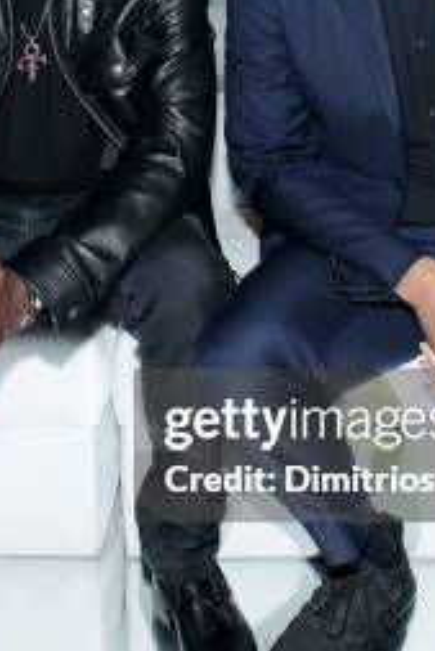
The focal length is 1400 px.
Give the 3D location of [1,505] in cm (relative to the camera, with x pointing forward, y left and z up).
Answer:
(212, 32, -26)

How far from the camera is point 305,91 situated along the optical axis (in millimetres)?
1981

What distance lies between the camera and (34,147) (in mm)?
2113

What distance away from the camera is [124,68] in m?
2.04

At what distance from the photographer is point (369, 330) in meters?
1.94

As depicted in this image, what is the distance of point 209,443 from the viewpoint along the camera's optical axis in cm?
193

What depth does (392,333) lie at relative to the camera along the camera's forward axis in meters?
1.94

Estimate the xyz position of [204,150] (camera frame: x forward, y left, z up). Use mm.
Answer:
(2031, 19, 255)

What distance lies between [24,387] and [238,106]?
507 millimetres

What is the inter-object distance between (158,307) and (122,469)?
0.35 meters

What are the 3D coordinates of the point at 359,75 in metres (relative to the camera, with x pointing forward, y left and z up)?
(1.90, -0.19, 0.34)

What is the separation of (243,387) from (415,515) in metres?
0.41

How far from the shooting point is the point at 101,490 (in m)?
2.12

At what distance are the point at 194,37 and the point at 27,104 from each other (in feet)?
0.90

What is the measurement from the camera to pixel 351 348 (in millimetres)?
1911

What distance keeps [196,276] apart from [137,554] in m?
0.50

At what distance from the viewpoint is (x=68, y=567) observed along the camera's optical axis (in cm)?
217

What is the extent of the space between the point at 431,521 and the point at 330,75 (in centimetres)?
68
